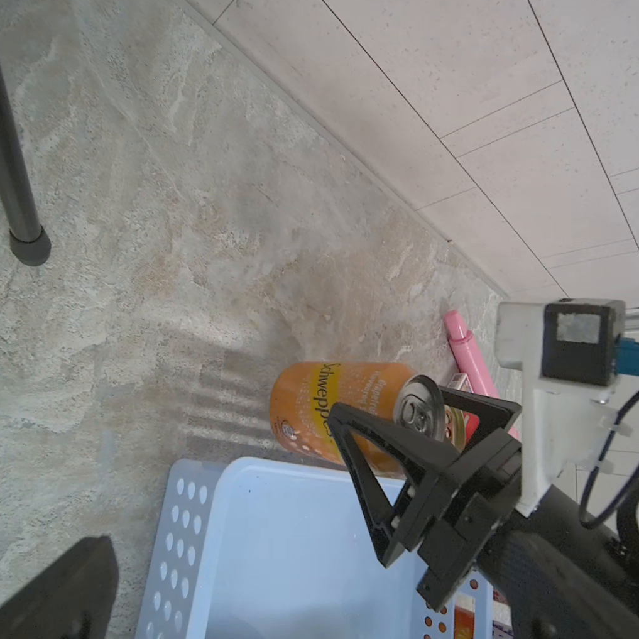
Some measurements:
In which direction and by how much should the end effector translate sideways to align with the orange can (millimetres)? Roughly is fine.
39 mm right
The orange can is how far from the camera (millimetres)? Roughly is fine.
250 mm
